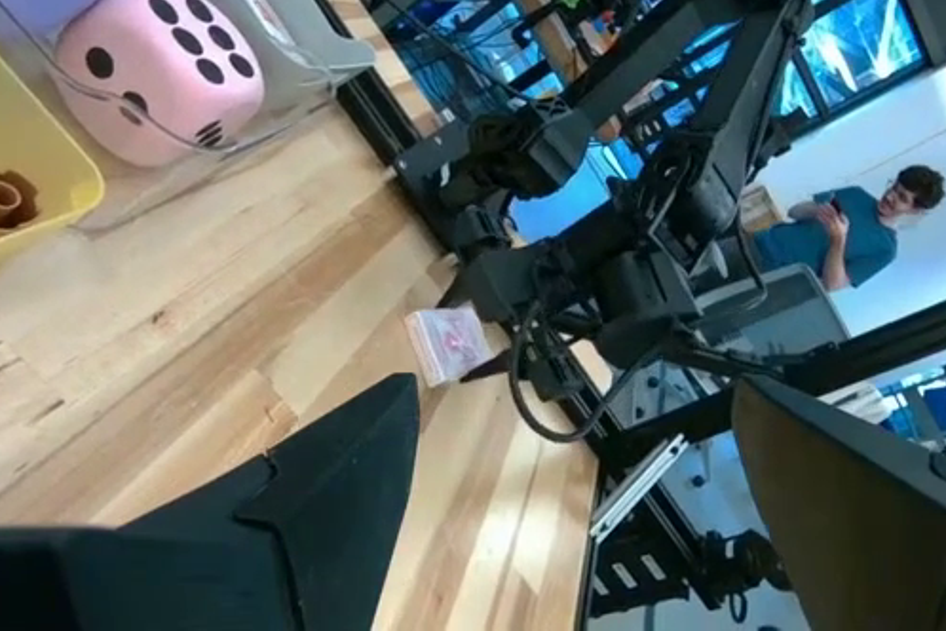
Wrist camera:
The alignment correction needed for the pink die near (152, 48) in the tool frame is 8.4 in to the left and 2.7 in up.
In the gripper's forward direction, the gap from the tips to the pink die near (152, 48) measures 10.1 in.
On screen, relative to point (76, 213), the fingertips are lower.
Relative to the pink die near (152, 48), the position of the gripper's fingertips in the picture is lower.
